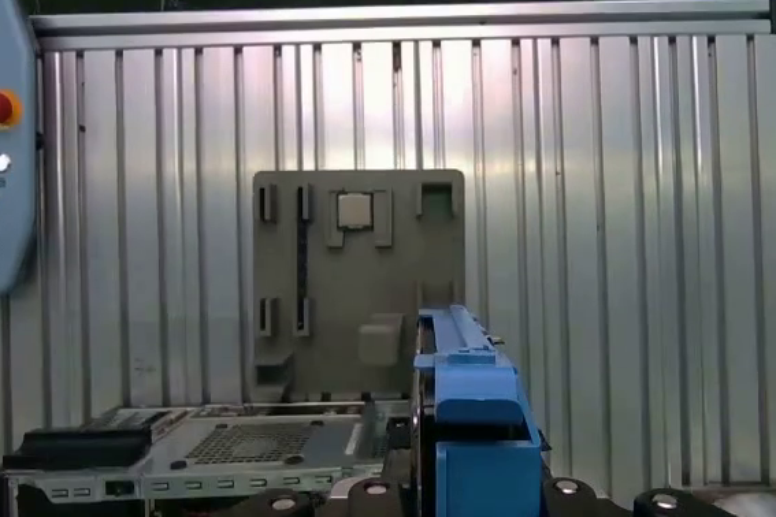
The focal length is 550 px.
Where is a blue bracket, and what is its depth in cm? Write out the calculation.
Position in the image: (489, 475)
Edge pixels: (437, 441), (536, 430)
Size in pixels = sqrt((536 - 437)^2 + (441 - 430)^2) = 100 px
Actual size: about 2.1 cm
Distance = focal length * actual size / size in pixels = 550 * 2.1 / 100 = 11.6 cm
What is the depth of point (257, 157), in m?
0.544
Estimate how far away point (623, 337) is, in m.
0.544
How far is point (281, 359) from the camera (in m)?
0.513
